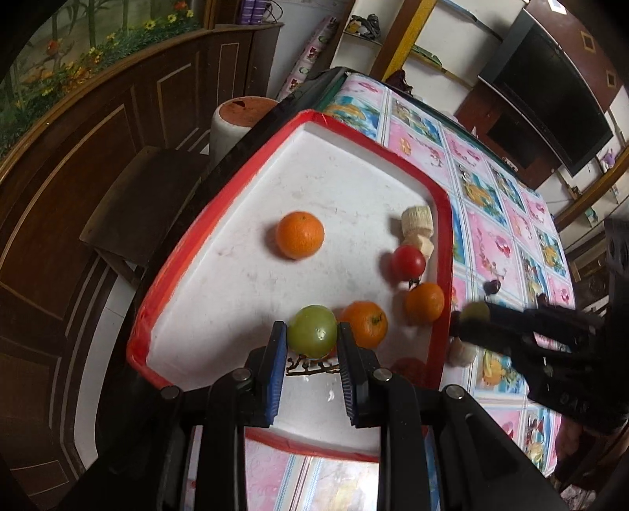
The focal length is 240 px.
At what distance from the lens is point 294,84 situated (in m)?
1.168

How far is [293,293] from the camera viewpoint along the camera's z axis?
0.171 metres

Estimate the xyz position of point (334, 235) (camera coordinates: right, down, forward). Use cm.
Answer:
(1.9, -2.6, 20.3)

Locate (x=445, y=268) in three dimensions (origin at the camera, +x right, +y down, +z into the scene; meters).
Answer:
(0.129, 0.002, 0.209)

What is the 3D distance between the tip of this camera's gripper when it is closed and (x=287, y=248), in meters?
0.060

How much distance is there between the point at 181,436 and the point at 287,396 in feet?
0.323

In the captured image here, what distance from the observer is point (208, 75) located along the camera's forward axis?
826 millimetres

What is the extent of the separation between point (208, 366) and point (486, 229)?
39.3cm

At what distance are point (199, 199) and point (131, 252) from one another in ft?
1.209

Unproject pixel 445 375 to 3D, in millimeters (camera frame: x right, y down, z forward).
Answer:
(122, 100, 182)

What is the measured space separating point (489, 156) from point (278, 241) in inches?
26.98

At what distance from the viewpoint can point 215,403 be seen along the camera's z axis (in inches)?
2.38

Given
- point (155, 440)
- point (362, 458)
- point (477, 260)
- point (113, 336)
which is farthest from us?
point (113, 336)

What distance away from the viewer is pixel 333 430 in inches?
5.42

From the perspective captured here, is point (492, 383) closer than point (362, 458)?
No

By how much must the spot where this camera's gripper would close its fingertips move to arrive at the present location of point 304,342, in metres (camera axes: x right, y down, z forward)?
(-0.004, 0.001, -0.021)

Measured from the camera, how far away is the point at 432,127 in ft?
1.415

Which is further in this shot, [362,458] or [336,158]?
[336,158]

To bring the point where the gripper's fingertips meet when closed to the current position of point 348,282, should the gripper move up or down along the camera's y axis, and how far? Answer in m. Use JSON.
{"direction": "up", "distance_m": 0.022}

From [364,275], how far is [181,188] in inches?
20.77

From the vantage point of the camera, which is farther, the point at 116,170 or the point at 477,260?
the point at 116,170

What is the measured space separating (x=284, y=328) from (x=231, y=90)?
4.645 feet

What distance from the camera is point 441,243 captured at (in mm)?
232

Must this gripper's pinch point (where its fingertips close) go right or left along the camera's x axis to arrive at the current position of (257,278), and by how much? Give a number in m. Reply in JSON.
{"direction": "left", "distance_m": 0.038}

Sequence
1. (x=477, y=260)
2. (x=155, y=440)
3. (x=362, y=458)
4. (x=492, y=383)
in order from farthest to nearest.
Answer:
(x=477, y=260), (x=492, y=383), (x=362, y=458), (x=155, y=440)

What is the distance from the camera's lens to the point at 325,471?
0.124m

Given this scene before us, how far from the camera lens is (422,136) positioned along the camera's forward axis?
381 mm
